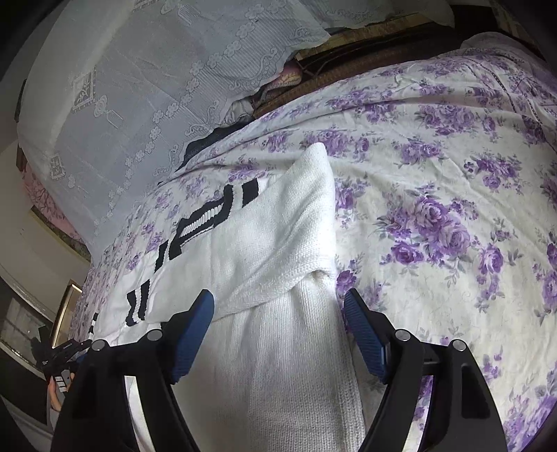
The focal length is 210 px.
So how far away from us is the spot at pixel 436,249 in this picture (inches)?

The range from the camera to the spot at pixel 436,249 is 4 inches.

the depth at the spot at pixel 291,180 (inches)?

The camera sees the spot at pixel 291,180 at a depth of 8 inches.

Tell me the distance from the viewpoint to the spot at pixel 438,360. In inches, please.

Measured from the camera, the spot at pixel 438,360 is 2 inches away.

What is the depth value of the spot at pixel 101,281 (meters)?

The estimated depth of the spot at pixel 101,281 from the camera is 0.58 meters.

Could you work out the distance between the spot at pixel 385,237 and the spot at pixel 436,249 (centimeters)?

The straight-line distance between the spot at pixel 385,237 and the spot at pixel 436,249 is 4 centimeters.

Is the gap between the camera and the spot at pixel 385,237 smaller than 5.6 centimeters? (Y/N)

N

